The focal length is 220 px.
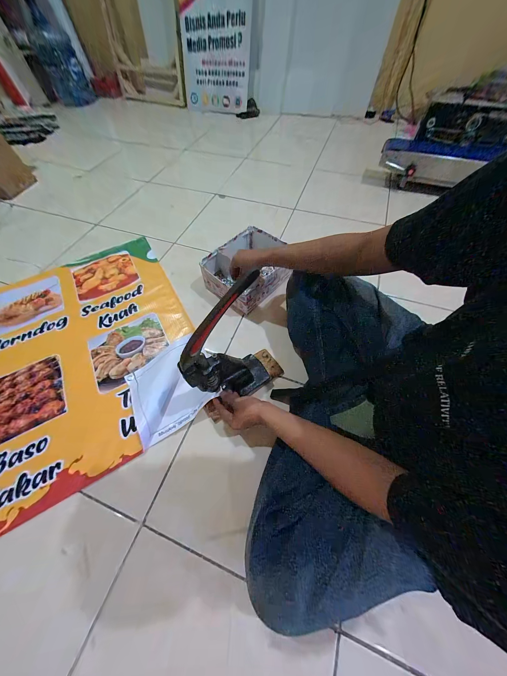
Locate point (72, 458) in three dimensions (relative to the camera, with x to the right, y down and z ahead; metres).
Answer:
(-0.424, 0.283, 0.502)

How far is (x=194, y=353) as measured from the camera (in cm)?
35.9

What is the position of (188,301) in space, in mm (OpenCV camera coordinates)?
(-224, -128, 745)

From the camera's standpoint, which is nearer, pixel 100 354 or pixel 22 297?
pixel 100 354

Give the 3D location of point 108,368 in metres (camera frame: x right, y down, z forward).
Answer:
(-0.413, 0.086, 0.615)

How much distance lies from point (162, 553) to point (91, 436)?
0.989ft

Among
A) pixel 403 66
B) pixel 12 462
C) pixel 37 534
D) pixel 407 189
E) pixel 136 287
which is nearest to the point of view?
pixel 37 534

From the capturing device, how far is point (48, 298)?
30.34 inches

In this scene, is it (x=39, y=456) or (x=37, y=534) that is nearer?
(x=37, y=534)

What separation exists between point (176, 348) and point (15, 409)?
441mm

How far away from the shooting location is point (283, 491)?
0.362 m

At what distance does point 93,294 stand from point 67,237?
1019 millimetres

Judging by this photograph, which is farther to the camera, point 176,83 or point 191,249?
point 176,83

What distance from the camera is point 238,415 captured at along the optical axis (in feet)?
1.465

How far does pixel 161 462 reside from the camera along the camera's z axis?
0.501 meters

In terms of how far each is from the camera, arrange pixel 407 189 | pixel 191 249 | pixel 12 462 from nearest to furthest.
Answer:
pixel 12 462, pixel 191 249, pixel 407 189

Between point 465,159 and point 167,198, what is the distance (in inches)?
54.49

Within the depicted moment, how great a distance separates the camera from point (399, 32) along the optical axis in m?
1.019

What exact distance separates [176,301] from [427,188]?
1238 millimetres

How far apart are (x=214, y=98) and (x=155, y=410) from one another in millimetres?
2370

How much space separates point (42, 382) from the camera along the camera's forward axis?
0.605 meters

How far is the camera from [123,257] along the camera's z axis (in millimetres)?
869

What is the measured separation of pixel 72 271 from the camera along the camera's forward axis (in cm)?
83.3
